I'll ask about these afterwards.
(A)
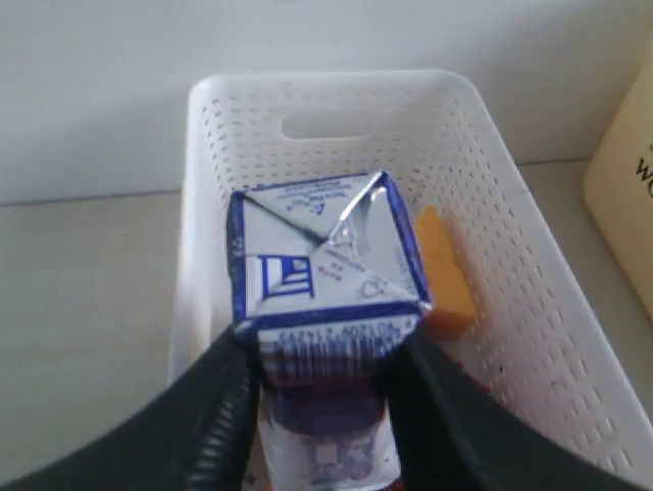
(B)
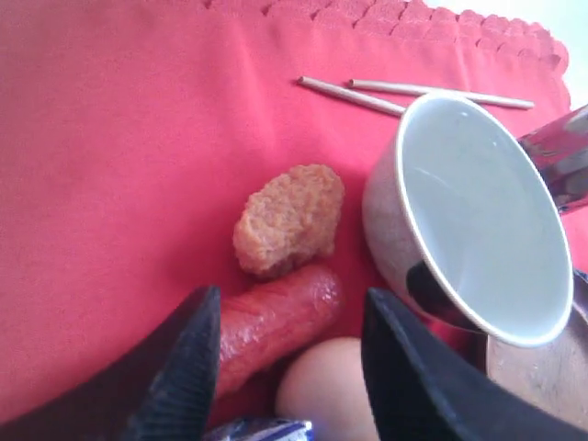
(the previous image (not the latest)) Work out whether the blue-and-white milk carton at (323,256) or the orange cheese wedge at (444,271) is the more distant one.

The orange cheese wedge

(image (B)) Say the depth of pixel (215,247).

Roughly 187 mm

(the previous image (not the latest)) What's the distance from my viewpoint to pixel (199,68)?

Roughly 257 mm

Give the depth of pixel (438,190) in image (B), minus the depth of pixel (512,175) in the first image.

50 mm

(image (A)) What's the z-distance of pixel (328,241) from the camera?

Roughly 102 mm

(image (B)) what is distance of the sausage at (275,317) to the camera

Roughly 162 mm

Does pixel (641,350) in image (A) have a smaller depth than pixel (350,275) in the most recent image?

No

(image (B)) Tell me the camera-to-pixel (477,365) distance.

Roughly 241 mm

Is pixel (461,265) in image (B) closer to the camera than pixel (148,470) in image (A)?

No

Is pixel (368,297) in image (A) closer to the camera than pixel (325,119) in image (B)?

Yes

